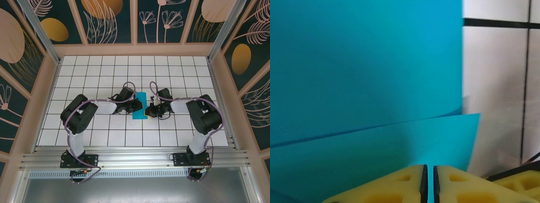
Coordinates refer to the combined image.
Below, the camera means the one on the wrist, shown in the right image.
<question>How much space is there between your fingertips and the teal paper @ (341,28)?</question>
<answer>6.2 centimetres</answer>
